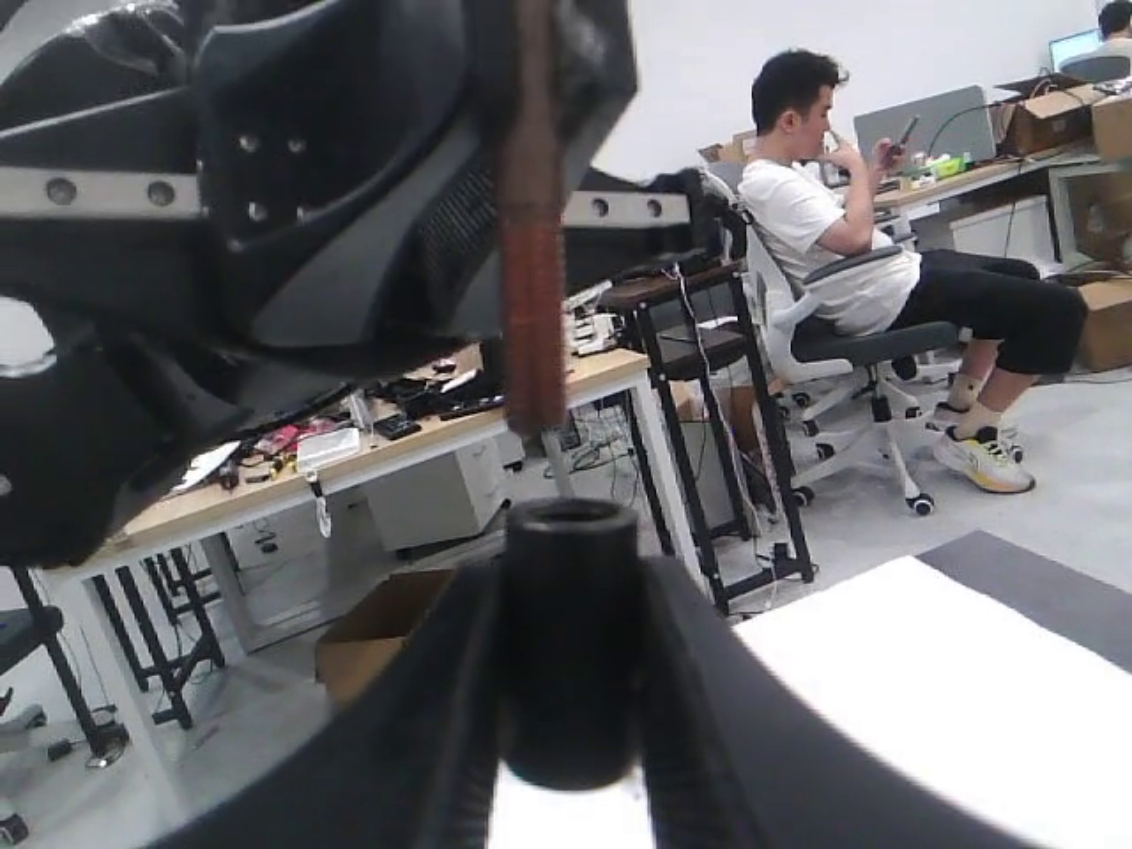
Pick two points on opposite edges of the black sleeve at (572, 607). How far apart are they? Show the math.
True span ≈ 3.5 cm
Endpoints: (572, 497), (572, 789)
Span in the image = 789 - 497 = 292 px
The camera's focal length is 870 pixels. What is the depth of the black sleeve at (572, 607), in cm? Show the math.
Depth = focal length × true span / span in the image = 870 × 3.5 / 292 = 10.4 cm
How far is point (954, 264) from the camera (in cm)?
236.5
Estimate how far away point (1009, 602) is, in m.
0.660
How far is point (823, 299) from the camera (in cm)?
229.6
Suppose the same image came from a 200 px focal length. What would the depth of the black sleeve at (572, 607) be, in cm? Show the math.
Depth = focal length × true span / span in the image = 200 × 3.5 / 292 = 2.4 cm
